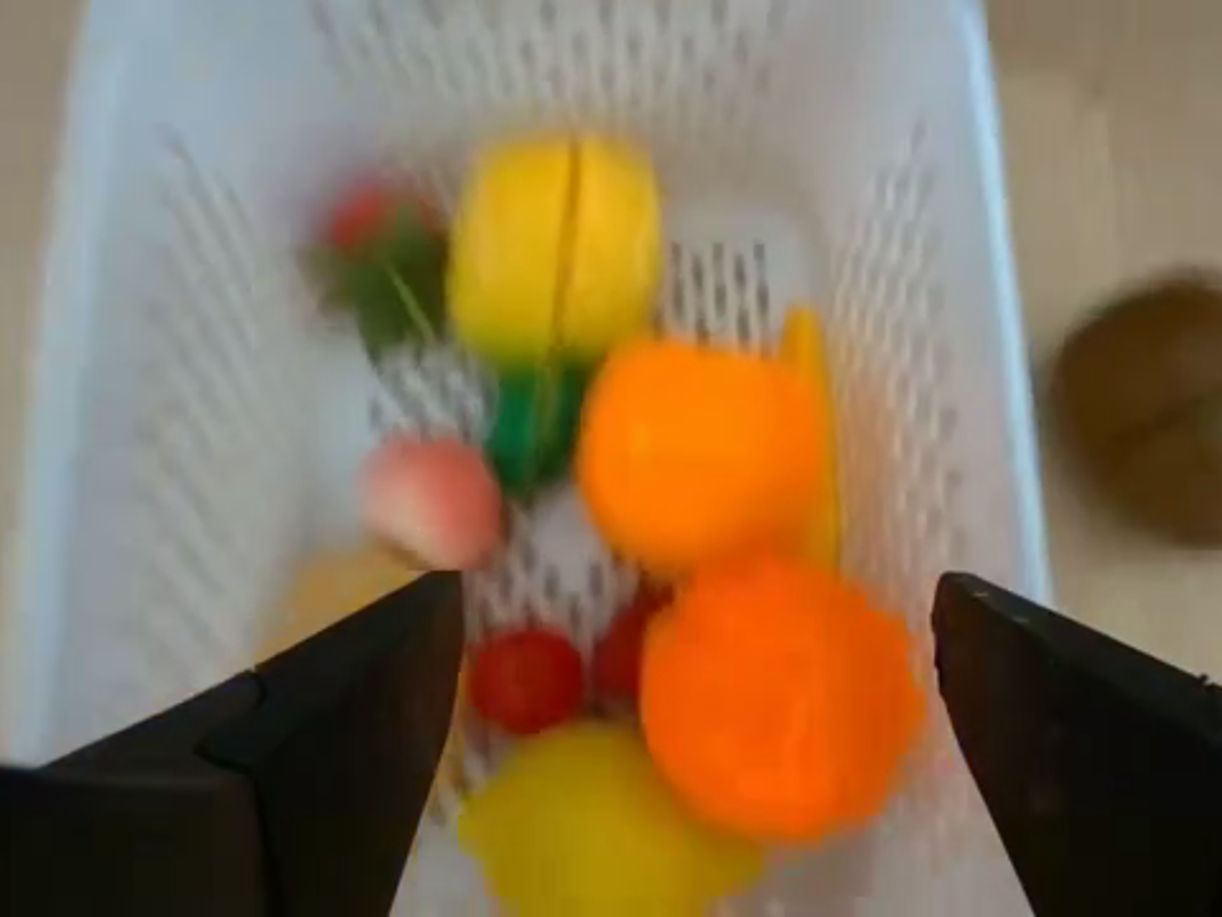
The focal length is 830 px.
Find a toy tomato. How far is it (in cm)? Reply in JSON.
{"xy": [528, 683], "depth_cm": 17.4}
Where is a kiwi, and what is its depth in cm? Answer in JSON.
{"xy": [1200, 419], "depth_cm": 16.6}
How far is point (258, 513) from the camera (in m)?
0.192
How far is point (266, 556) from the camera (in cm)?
19.0
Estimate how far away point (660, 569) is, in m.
0.157
